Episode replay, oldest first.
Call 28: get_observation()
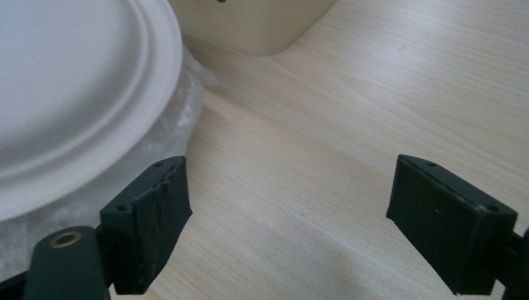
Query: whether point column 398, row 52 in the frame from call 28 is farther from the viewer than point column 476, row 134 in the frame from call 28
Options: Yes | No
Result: Yes
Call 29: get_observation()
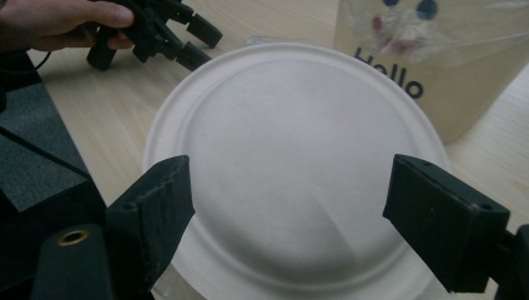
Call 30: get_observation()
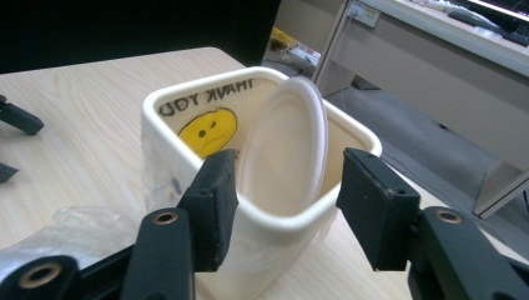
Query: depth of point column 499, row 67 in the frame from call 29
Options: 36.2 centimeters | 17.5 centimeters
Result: 17.5 centimeters
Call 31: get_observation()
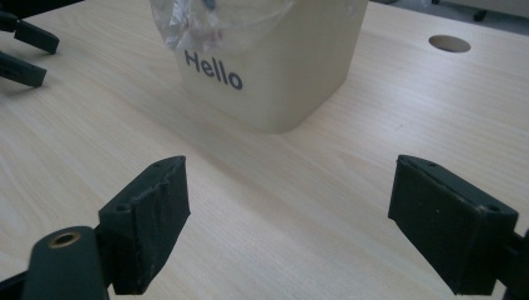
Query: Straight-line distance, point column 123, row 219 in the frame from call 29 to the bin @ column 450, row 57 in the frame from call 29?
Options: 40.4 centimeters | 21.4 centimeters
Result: 21.4 centimeters
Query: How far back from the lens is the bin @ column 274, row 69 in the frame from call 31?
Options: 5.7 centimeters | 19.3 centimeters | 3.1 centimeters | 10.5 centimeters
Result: 19.3 centimeters
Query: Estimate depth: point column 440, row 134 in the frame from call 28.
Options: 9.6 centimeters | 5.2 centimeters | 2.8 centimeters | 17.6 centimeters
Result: 17.6 centimeters
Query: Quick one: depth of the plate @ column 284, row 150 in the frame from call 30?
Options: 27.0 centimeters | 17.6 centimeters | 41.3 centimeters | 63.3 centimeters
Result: 27.0 centimeters
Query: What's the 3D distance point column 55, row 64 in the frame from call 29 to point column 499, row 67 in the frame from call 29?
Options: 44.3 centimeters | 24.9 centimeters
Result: 44.3 centimeters
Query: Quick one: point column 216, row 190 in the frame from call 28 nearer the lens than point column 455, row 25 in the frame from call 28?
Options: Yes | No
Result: Yes
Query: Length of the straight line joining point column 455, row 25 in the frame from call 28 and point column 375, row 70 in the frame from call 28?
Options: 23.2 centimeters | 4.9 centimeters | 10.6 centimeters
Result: 10.6 centimeters
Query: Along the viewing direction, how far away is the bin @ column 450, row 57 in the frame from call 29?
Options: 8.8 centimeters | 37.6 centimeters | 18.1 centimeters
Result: 18.1 centimeters
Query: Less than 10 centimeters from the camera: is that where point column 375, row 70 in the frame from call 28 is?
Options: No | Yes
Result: No
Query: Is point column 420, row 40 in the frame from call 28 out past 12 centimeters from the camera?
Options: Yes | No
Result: Yes
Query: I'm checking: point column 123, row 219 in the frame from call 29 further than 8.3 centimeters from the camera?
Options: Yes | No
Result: No
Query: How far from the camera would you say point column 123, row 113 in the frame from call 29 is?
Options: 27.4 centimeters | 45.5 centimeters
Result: 27.4 centimeters
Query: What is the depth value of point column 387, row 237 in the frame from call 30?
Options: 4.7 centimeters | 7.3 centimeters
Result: 7.3 centimeters
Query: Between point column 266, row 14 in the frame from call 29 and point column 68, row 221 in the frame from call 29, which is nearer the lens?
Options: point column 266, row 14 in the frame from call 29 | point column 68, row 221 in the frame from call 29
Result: point column 68, row 221 in the frame from call 29
